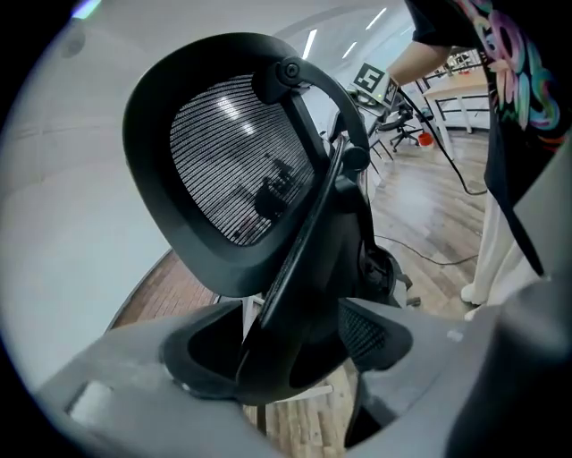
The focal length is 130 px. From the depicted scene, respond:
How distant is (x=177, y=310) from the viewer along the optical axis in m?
0.875

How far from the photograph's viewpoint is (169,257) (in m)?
1.158
